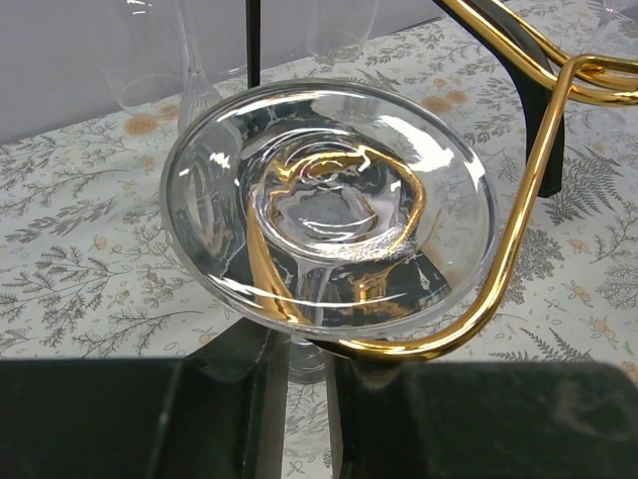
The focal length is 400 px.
closer to viewer the spot at pixel 127,259 vs the spot at pixel 278,139:
The spot at pixel 278,139.
distance camera to the spot at pixel 539,298:
38.2 centimetres.
dist the spot at pixel 311,161 to the spot at pixel 124,262:
33.1 centimetres.
measured depth of the spot at pixel 124,262:
37.6 centimetres.
the spot at pixel 311,161 distance to camera:
10.6 centimetres.
